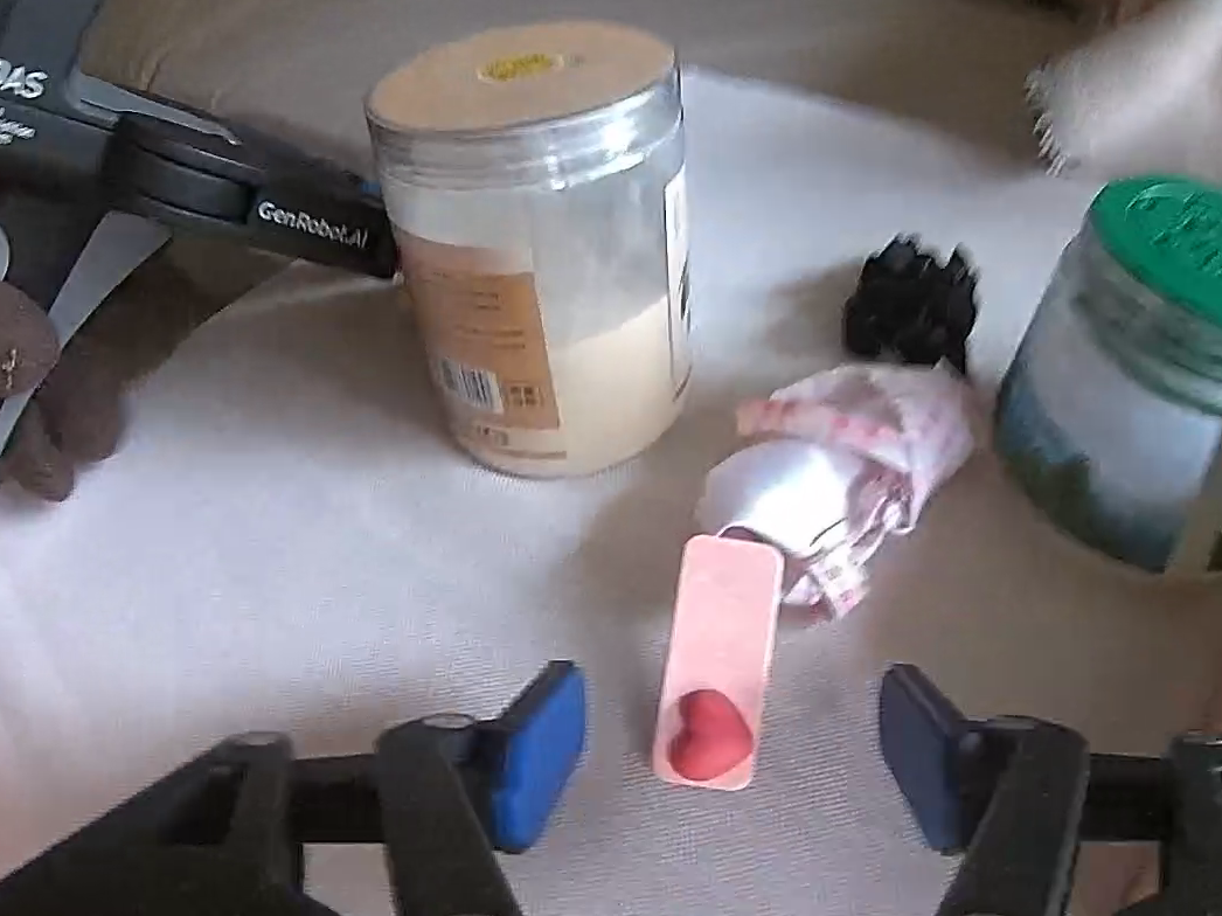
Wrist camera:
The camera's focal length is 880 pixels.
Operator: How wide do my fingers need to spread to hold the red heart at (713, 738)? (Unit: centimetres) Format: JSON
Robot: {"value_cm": 1.7}
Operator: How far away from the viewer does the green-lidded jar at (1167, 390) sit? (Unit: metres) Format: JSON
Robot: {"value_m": 0.167}
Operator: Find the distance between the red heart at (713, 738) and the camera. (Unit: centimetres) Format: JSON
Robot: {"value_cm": 16.5}
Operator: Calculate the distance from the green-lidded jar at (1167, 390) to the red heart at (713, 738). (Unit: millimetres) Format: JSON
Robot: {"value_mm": 118}
